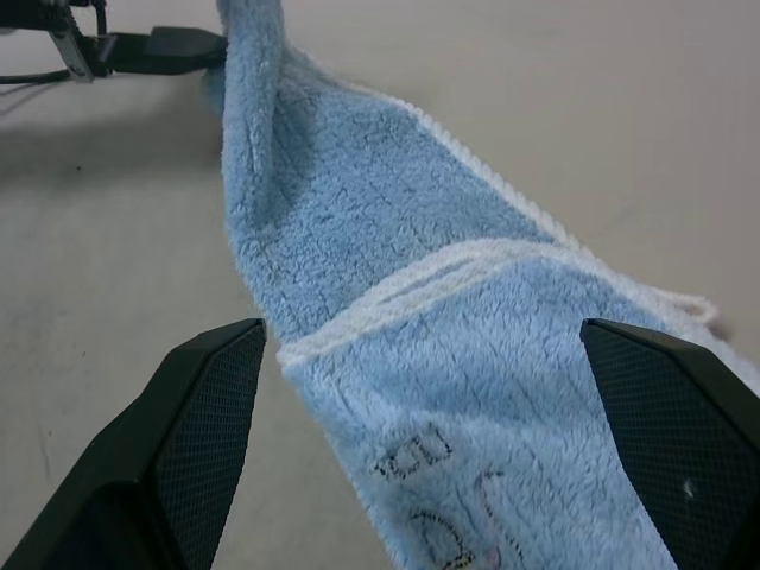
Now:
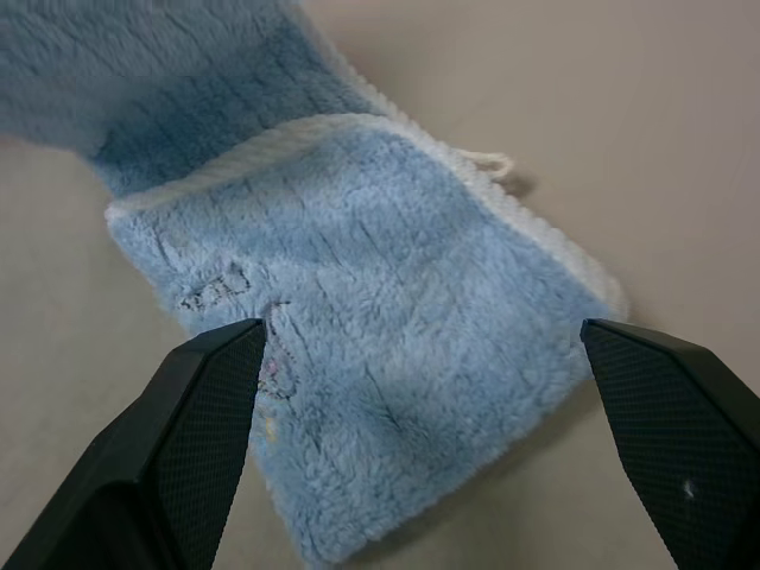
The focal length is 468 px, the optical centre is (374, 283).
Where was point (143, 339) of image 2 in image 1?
[261, 409]
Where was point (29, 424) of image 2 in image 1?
hidden
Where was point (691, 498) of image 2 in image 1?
on the gripper
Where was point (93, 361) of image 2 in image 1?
hidden
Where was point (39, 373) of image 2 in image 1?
hidden
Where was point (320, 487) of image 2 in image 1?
out of view
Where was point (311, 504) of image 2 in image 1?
out of view
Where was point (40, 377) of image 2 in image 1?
hidden
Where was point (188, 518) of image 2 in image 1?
on the gripper
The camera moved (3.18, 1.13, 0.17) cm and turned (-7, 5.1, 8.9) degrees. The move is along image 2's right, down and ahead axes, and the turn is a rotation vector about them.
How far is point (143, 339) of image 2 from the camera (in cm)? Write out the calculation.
Same point in image 1: (261, 409)
Lens distortion: small
Without the rotation = (261, 409) rotated by (7, -5.1, -8.9) degrees = (236, 371)
Shift in x = 236 - 143 = 93 px
Pixels from centre = 236 - 374 = -138 px
Depth = (focal length × move right - pixels from centre × move ahead) / shift = (468 × 3.18 - (-138) × 0.17) / 93 = (1488.24 - (-23.46)) / 93 = 1511.7 / 93 = 16.3 cm
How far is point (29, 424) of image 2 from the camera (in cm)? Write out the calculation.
Same point in image 1: hidden, so can't triangulate
Estimated depth ≈ 15.4 cm
